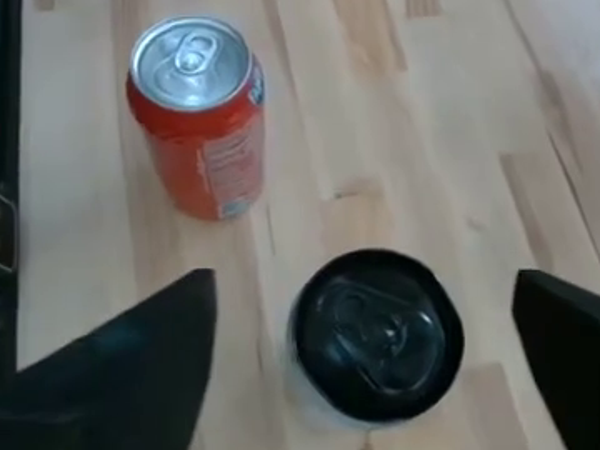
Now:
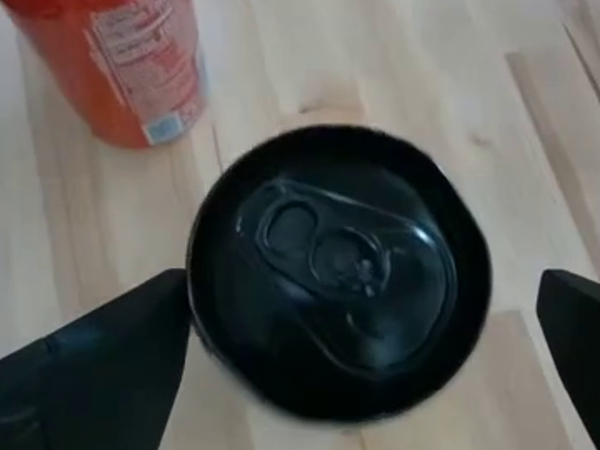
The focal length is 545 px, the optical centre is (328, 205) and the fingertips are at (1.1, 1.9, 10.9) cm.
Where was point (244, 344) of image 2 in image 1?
[320, 371]
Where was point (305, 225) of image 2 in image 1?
[357, 308]
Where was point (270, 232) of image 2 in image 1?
[337, 311]
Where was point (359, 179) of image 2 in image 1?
[394, 280]
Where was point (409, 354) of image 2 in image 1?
[416, 385]
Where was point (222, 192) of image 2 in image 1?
[311, 285]
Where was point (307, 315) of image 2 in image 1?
[357, 358]
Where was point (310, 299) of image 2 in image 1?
[359, 349]
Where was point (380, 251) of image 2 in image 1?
[400, 326]
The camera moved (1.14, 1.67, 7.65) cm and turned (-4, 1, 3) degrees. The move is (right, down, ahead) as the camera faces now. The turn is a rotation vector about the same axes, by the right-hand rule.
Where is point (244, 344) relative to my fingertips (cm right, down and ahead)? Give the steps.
Match in image 1: (320, 371)
Lens distortion: small
With the camera's turn undone = (320, 371) rotated by (4, -1, -3) degrees = (318, 331)
Shift in x = 318 - 244 = 74 px
Pixels from centre = 318 - 328 = -10 px
Depth = (focal length · move right - pixels from centre · move ahead) / shift = (545 · 1.14 - (-10) · 7.65) / 74 = (621.3 - (-76.5)) / 74 = 697.8 / 74 = 9.4 cm
Right of the camera = (x - centre x) · depth / focal length = (244 - 328) · 9.4 / 545 = -1.4 cm
Down from the camera = (y - centre y) · depth / focal length = (344 - 205) · 9.4 / 545 = 2.4 cm
From the fingertips = (right, down, depth) - fingertips = (-1.4, 2.4, 9.4) - (1.1, 1.9, 10.9) = (-2.5, 0.5, -1.5) cm
Between the fingers? maybe
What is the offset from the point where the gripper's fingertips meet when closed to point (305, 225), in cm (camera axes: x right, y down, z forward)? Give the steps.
Match in image 1: (357, 308)
Lens distortion: small
With the camera's turn undone = (357, 308) rotated by (4, -1, -3) degrees = (352, 268)
Shift in x = 352 - 305 = 47 px
Pixels from centre = 352 - 328 = 24 px
Depth = (focal length · move right - pixels from centre · move ahead) / shift = (545 · 1.14 - 24 · 7.65) / 47 = (621.3 - 183.6) / 47 = 437.7 / 47 = 9.3 cm
Right of the camera = (x - centre x) · depth / focal length = (305 - 328) · 9.3 / 545 = -0.4 cm
Down from the camera = (y - centre y) · depth / focal length = (225 - 205) · 9.3 / 545 = 0.3 cm
From the fingertips = (right, down, depth) - fingertips = (-0.4, 0.3, 9.3) - (1.1, 1.9, 10.9) = (-1.5, -1.6, -1.6) cm
Between the fingers? no
